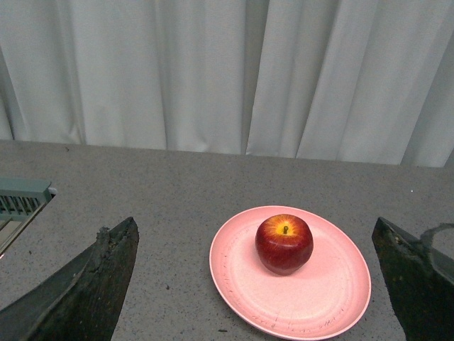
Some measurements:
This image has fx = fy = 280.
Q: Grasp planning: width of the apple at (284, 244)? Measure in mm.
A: 79 mm.
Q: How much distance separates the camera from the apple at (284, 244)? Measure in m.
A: 0.370 m.
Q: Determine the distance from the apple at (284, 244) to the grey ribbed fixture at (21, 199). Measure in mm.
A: 518 mm.
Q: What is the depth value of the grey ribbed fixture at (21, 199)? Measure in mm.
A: 556 mm.
